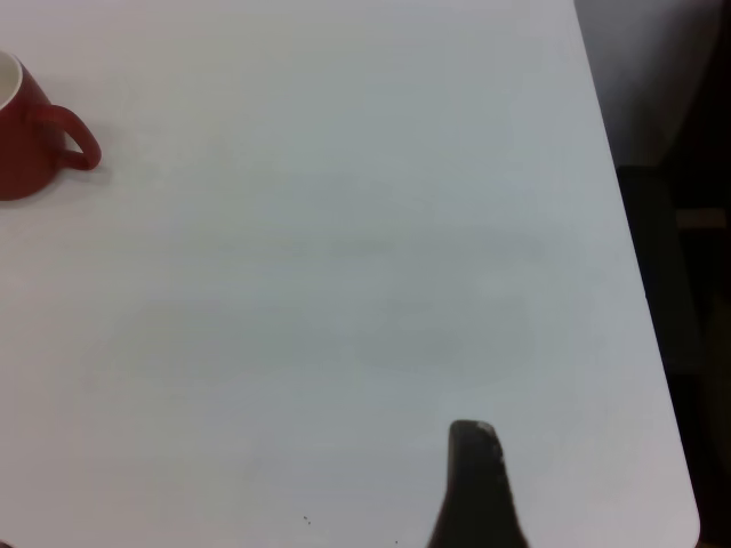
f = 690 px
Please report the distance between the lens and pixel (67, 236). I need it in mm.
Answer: ~530 mm
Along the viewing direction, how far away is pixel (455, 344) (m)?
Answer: ~0.497 m
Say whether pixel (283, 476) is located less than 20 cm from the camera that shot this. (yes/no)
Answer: No
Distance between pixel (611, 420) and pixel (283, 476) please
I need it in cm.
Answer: ~22.3 cm
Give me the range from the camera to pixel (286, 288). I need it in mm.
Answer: ~514 mm
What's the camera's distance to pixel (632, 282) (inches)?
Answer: ~20.7 in
